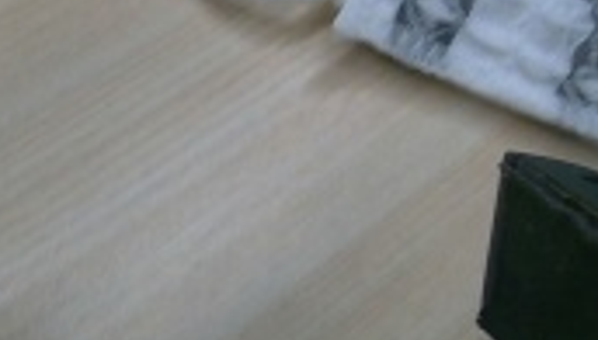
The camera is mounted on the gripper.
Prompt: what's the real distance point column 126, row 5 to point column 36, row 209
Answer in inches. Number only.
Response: 1.8

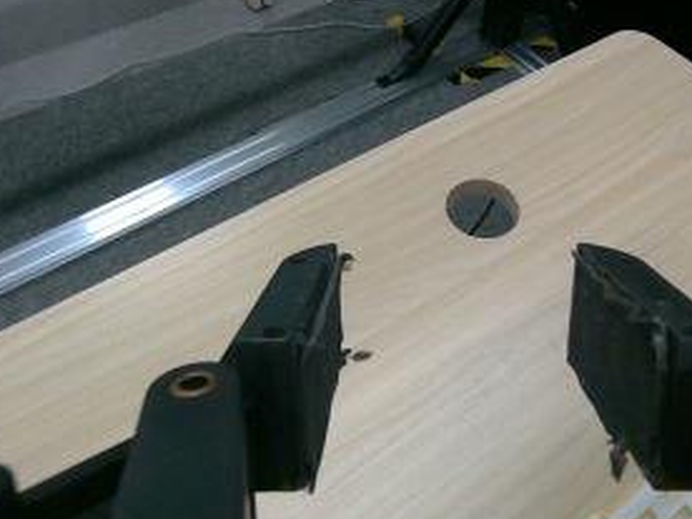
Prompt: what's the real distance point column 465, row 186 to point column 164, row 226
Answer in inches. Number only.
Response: 36.8

